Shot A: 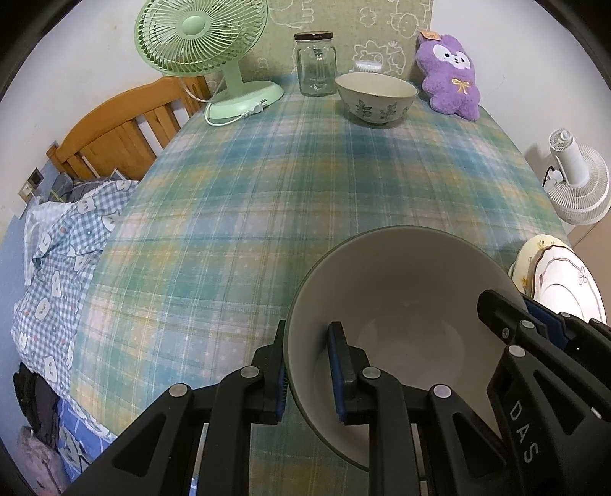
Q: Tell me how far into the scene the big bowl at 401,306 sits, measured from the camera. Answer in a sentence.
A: Looking through the camera, the big bowl at 401,306 is about 14.4 cm away.
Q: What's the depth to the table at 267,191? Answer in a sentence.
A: The estimated depth of the table at 267,191 from the camera is 25.3 cm.
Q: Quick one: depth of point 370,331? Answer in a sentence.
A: The camera's distance to point 370,331 comes out to 14.6 cm.
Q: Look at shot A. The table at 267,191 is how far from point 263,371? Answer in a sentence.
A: Measured in 3D, the distance from point 263,371 to the table at 267,191 is 21.5 cm.
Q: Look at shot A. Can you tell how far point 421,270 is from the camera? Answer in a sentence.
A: The camera sees point 421,270 at a depth of 13.3 cm.
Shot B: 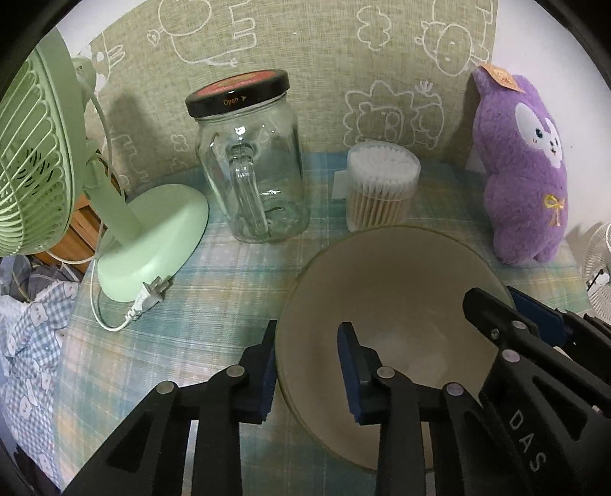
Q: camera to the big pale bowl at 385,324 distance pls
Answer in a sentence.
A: Along the camera's viewing axis, the big pale bowl at 385,324 is 14.3 cm out.
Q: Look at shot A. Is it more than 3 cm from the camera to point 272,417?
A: Yes.
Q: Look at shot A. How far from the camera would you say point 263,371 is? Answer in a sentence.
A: The camera's distance to point 263,371 comes out to 7.9 cm.
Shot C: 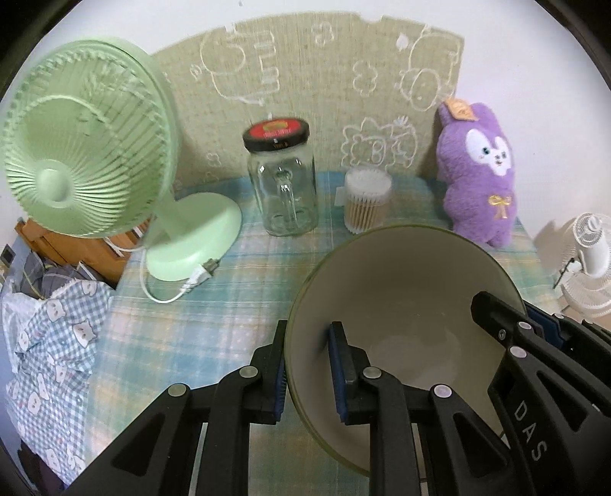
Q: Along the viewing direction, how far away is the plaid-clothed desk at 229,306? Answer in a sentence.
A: The plaid-clothed desk at 229,306 has a depth from the camera of 25.8 cm.
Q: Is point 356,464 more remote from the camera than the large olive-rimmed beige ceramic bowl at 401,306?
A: No.
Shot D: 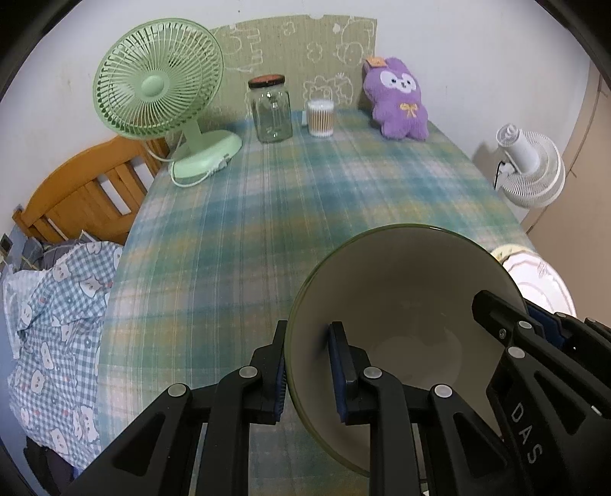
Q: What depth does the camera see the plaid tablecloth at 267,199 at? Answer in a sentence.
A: The range from the camera to the plaid tablecloth at 267,199 is 34.0 cm.
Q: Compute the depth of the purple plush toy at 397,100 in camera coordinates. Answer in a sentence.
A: From the viewpoint of this photo, the purple plush toy at 397,100 is 37.5 cm away.
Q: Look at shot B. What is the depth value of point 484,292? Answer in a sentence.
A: The camera sees point 484,292 at a depth of 9.8 cm.
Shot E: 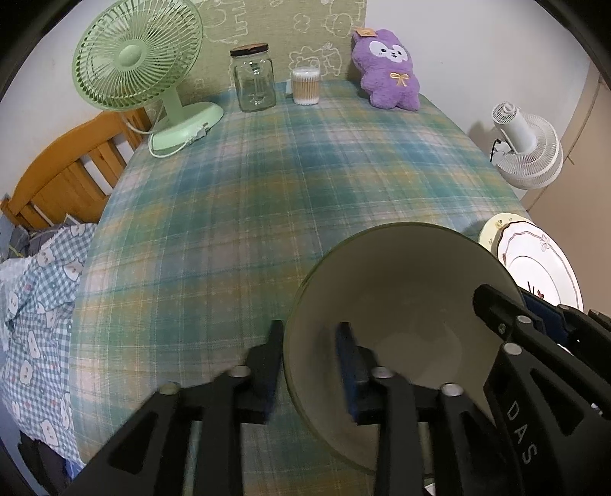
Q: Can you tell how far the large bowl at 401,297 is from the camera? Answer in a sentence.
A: The z-distance from the camera to the large bowl at 401,297 is 13.8 cm.
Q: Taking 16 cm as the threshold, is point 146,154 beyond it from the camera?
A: Yes.
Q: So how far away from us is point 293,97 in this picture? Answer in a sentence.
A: Point 293,97 has a depth from the camera of 38.8 cm.
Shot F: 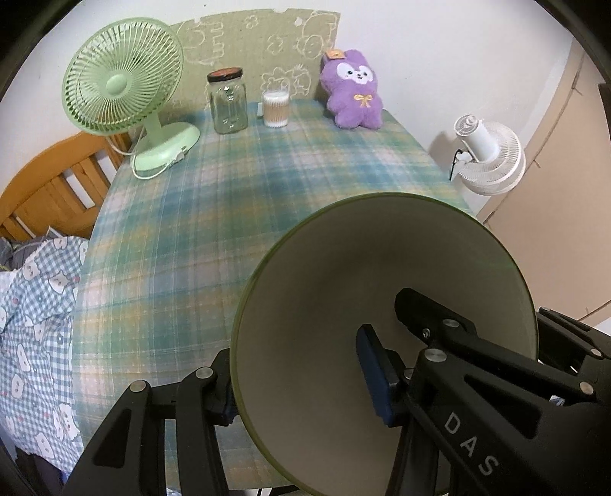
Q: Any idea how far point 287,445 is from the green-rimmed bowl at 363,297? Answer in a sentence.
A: The green-rimmed bowl at 363,297 lies at a distance from point 287,445 of about 8.2 cm.
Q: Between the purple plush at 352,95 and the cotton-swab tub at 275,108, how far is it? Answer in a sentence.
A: The vector from the cotton-swab tub at 275,108 to the purple plush at 352,95 has a length of 17.0 cm.
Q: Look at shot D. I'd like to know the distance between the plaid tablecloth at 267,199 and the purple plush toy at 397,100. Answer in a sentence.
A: The straight-line distance between the plaid tablecloth at 267,199 and the purple plush toy at 397,100 is 35.3 cm.
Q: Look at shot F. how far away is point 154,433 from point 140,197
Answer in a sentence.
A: The direct distance between point 140,197 and point 154,433 works out to 41.3 cm.
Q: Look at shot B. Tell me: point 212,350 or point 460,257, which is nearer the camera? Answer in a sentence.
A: Depth-wise, of point 212,350 and point 460,257, the nearer is point 460,257.
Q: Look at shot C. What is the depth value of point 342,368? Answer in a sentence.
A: Measured from the camera, point 342,368 is 8.1 cm away.
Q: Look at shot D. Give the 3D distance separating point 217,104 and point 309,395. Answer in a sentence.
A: A straight line from point 217,104 to point 309,395 would be 61.5 cm long.
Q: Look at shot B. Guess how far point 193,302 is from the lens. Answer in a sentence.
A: The camera sees point 193,302 at a depth of 18.6 cm.
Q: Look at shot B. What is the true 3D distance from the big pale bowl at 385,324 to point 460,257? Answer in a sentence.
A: The direct distance between the big pale bowl at 385,324 and point 460,257 works out to 6.4 cm.
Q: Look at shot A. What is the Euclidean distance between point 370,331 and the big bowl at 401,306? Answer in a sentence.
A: The actual distance between point 370,331 and the big bowl at 401,306 is close to 2.6 cm.
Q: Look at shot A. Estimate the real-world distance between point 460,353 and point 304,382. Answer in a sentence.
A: The vector from point 460,353 to point 304,382 has a length of 10.5 cm.
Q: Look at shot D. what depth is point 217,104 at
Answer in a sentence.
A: From the lens, point 217,104 is about 44.4 cm away.
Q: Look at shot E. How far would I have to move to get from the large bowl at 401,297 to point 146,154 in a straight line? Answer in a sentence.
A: A straight line from the large bowl at 401,297 to point 146,154 would be 49.0 cm long.
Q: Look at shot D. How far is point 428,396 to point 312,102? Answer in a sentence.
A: As the crow flies, point 428,396 to point 312,102 is 50.3 cm.
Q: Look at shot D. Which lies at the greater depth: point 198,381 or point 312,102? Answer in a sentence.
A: As for point 198,381 and point 312,102, the farther away is point 312,102.
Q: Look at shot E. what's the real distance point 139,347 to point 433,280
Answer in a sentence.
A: In the real scene, point 139,347 and point 433,280 are separated by 26.2 cm, point to point.
